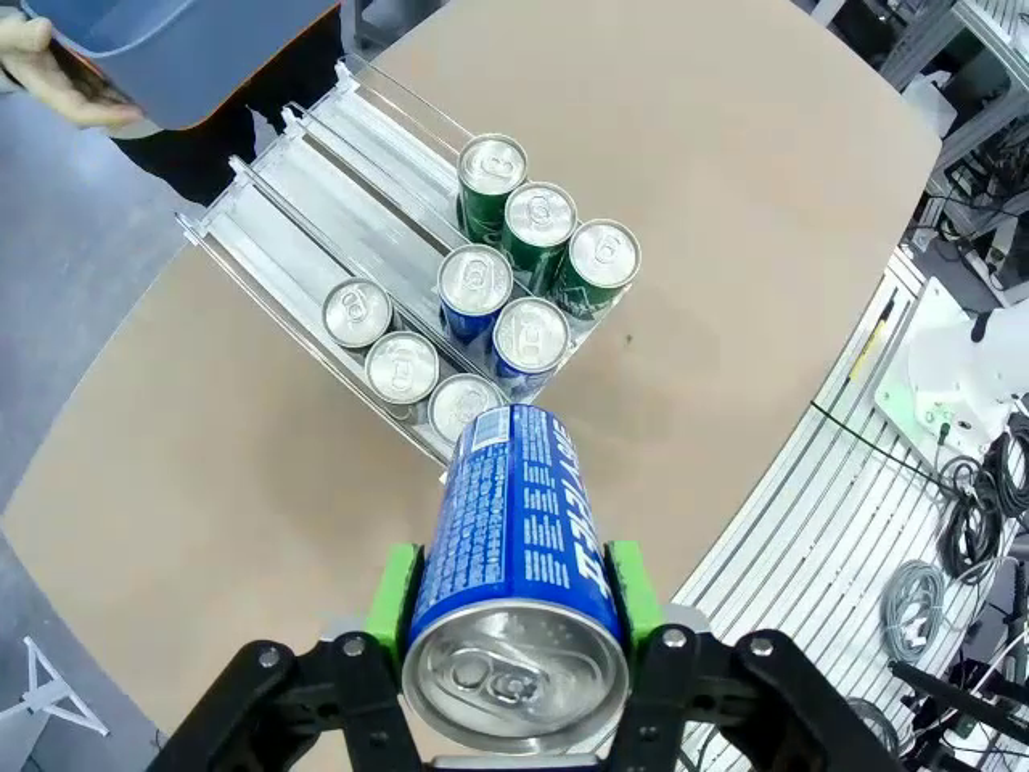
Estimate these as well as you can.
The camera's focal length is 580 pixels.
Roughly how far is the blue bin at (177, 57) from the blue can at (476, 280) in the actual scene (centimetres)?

24.3cm

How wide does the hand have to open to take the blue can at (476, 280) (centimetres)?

4.9cm

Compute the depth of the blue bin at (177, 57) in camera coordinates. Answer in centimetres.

24.3cm

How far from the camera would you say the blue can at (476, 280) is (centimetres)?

38.9cm

